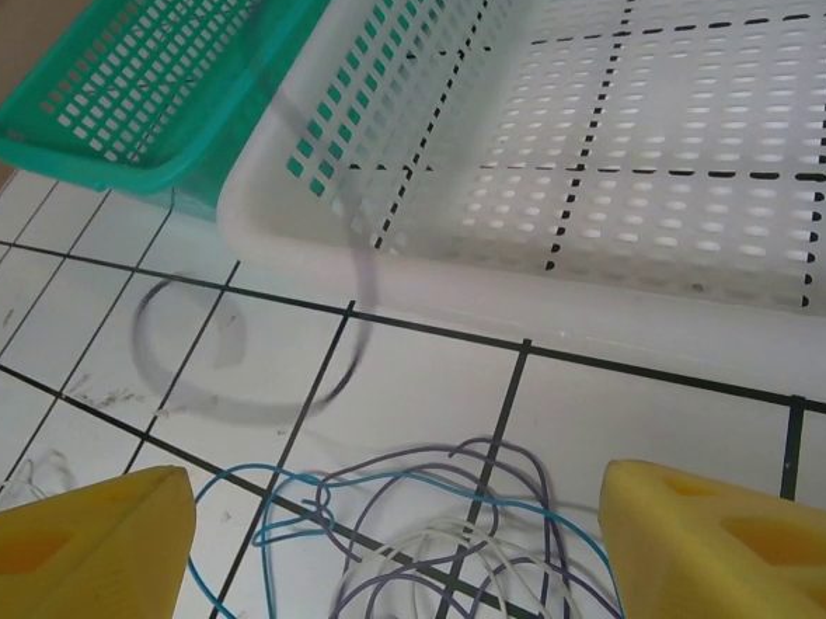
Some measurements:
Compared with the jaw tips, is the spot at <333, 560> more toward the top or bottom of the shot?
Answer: The spot at <333, 560> is nearer the bottom of the shot than the jaw tips.
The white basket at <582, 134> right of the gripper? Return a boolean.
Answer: true
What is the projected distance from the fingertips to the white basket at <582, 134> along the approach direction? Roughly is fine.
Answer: 23cm along the approach axis.
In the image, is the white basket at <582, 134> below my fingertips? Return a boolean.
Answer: False.
